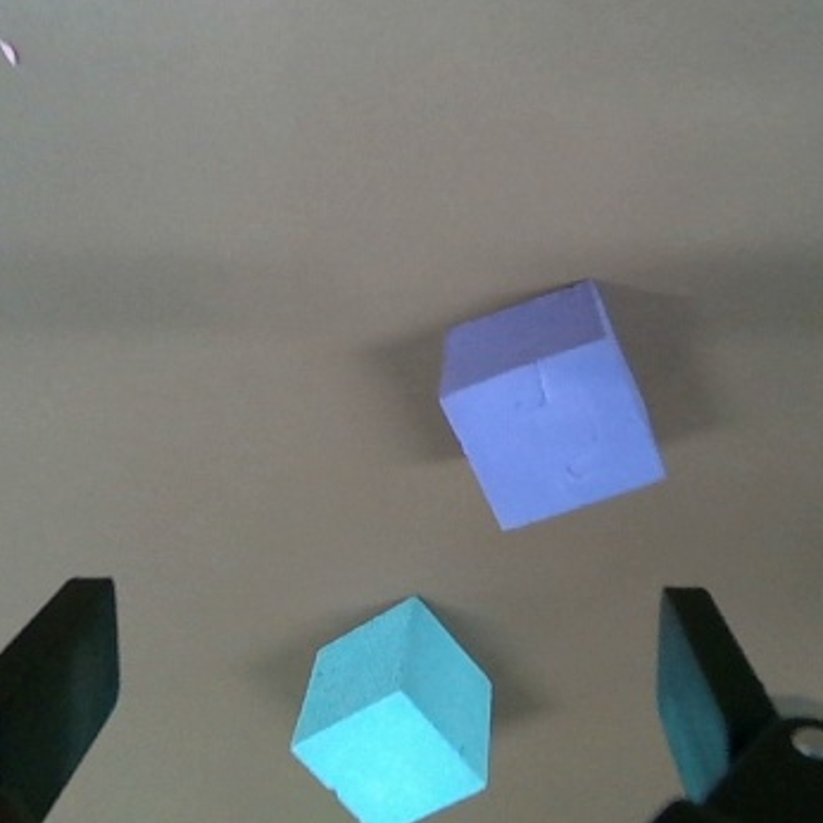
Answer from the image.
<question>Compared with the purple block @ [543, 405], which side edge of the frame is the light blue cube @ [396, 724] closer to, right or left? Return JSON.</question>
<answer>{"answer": "left"}</answer>
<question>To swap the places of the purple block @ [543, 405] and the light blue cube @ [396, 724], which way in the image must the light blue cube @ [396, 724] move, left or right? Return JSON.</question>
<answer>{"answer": "right"}</answer>
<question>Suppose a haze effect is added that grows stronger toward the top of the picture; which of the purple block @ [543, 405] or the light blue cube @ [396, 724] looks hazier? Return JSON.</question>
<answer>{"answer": "the purple block"}</answer>
